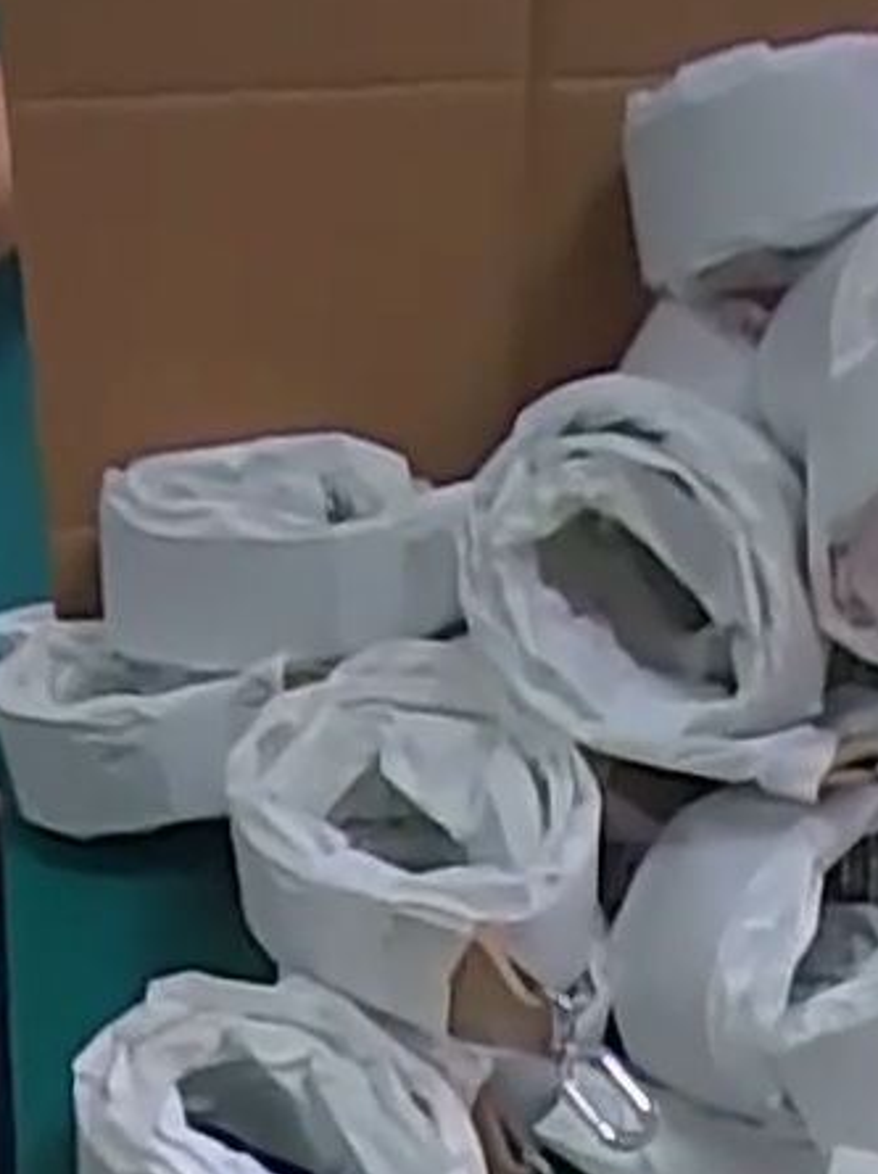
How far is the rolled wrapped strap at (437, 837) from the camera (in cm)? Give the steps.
Endpoints: (432, 638), (432, 1038)
Actual size ≈ 10.8 cm
Size in pixels = 1038 - 638 = 400 px
Focal length ≈ 1970 px
Distance from the camera = focal length * actual size / size in pixels = 1970 * 10.8 / 400 = 53.2 cm
